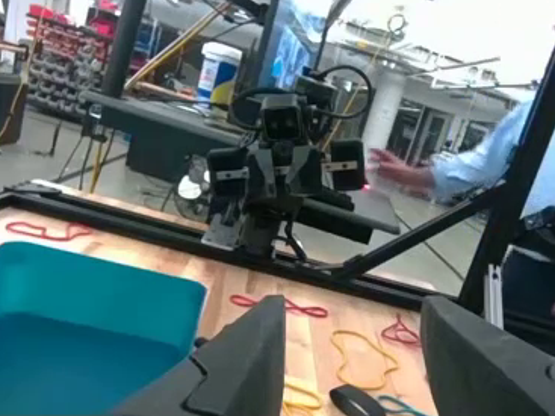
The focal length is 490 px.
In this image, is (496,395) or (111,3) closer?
(496,395)

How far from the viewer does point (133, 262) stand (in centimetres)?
64.4

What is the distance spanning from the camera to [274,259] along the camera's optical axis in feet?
2.36

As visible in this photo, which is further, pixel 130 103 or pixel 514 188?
pixel 130 103

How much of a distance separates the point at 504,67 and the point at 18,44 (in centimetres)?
367.2

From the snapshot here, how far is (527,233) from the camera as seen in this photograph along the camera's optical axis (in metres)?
0.74

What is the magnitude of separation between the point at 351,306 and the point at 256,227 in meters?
0.17

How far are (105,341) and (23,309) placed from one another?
76 mm

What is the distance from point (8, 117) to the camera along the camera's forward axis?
11.538ft

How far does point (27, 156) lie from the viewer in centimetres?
339.1

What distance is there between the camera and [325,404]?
17.59 inches

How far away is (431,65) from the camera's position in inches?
157.66

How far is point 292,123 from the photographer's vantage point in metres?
0.55

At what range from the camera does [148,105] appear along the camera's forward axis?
4.038 feet

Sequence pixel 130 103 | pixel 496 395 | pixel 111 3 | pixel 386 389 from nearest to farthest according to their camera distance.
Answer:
pixel 496 395 < pixel 386 389 < pixel 130 103 < pixel 111 3

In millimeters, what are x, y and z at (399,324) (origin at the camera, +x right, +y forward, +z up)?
(164, 639, -156)

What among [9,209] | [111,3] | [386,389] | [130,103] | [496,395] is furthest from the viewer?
[111,3]

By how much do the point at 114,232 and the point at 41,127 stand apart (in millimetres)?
3749

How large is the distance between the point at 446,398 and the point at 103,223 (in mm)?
690

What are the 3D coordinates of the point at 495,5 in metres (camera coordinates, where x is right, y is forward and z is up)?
(1.703, 3.765, 1.580)

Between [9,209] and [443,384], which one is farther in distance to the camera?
[9,209]

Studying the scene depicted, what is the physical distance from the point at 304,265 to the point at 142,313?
311mm

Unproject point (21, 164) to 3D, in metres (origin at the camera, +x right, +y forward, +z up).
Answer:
(-1.627, 3.253, 0.276)
